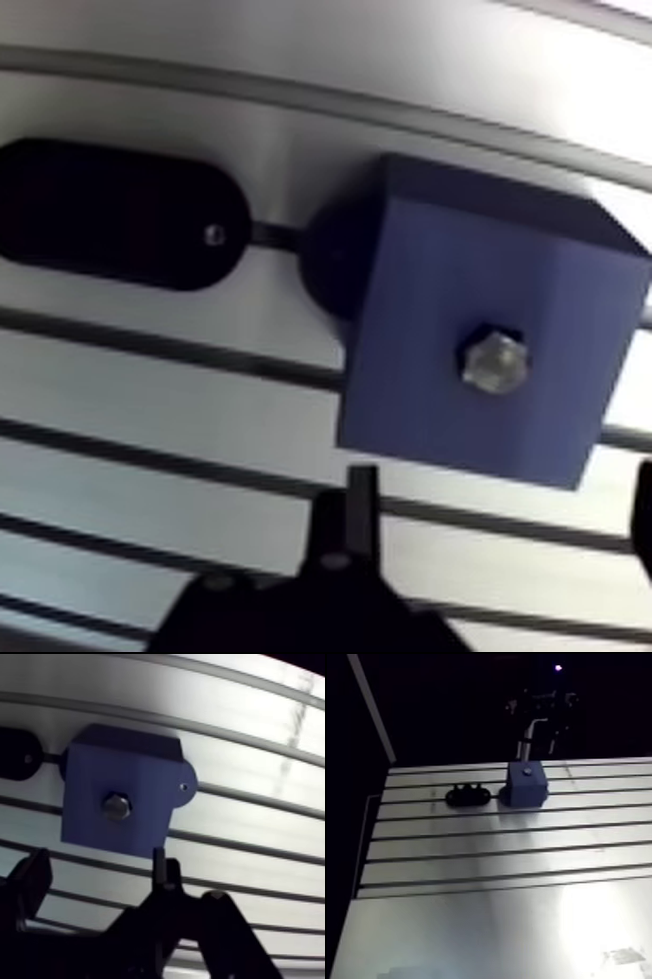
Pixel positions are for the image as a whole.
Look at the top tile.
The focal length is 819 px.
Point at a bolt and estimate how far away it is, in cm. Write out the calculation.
Pixel: (491, 361)
Endpoints: (464, 363), (527, 363)
Size in the image = 527 - 464 = 63 px
Physical size ~ 1.7 cm
Depth = focal length * physical size / size in the image = 819 * 1.7 / 63 = 22.1 cm
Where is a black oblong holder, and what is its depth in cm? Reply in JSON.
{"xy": [109, 208], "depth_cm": 25.9}
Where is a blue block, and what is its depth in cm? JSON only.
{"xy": [534, 266], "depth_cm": 20.8}
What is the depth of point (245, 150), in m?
0.264
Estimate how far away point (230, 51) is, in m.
0.248
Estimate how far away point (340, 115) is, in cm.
26.0
